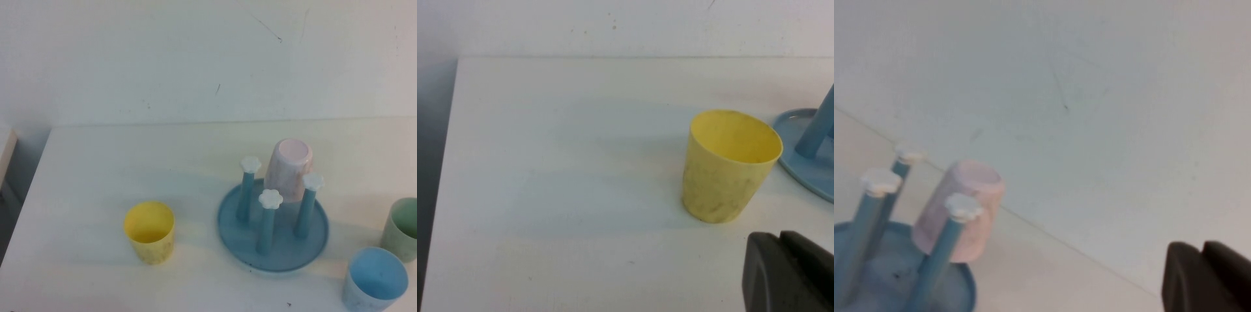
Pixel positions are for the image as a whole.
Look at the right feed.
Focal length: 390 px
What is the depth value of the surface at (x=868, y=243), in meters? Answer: approx. 0.342 meters
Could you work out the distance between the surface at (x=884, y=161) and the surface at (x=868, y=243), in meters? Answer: approx. 0.318 meters
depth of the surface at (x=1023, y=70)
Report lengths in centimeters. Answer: approx. 59.5 centimeters
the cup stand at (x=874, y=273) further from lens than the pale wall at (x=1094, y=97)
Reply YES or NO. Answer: NO
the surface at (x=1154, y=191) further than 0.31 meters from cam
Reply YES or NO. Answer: YES
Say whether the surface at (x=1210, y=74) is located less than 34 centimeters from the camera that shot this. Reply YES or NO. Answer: NO
